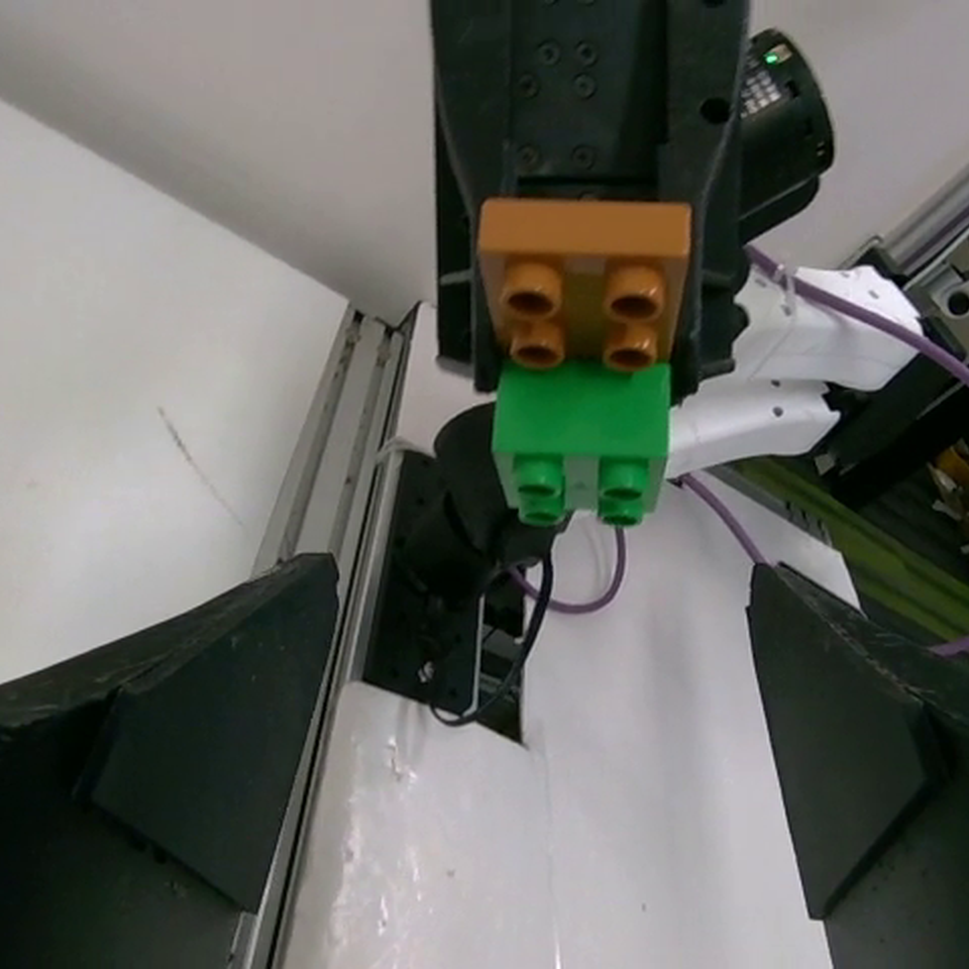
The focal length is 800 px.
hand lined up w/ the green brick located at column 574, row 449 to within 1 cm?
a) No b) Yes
a) No
